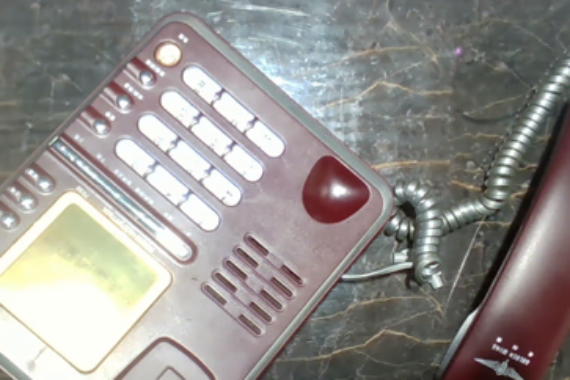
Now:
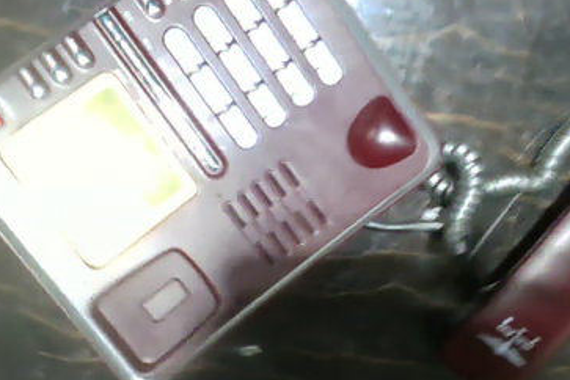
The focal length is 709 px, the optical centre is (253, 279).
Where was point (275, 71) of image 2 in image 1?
[222, 156]
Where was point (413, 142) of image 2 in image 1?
[366, 190]
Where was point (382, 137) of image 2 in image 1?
[335, 192]
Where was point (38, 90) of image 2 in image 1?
[8, 220]
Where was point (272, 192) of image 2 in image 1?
[244, 265]
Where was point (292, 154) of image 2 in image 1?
[255, 226]
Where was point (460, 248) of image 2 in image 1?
[437, 282]
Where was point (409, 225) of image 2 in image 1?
[381, 270]
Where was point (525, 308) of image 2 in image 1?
[511, 327]
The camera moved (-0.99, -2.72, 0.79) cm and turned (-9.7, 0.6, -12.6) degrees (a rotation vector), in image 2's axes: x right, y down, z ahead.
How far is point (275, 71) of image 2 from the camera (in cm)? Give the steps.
In image 1: (222, 156)
Lens distortion: small
Corrected for the turn = (222, 156) rotated by (9.7, -0.6, 12.6) degrees = (255, 23)
Disparity in y = 23 - 71 = -48 px
Pixels from centre = 23 - 279 = -256 px
Depth = (focal length · move down - pixels from centre · move ahead) / disparity = (709 · (-2.72) - (-256) · 0.79) / (-48) = (-1928.48 - (-202.24)) / (-48) = -1726.24 / (-48) = 36.0 cm
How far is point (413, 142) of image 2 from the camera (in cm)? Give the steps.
In image 1: (366, 190)
Lens distortion: small
Corrected for the turn = (366, 190) rotated by (9.7, -0.6, 12.6) degrees = (393, 93)
Disparity in y = 93 - 142 = -49 px
Pixels from centre = 93 - 279 = -186 px
Depth = (focal length · move down - pixels from centre · move ahead) / disparity = (709 · (-2.72) - (-186) · 0.79) / (-49) = (-1928.48 - (-146.94)) / (-49) = -1781.54 / (-49) = 36.4 cm
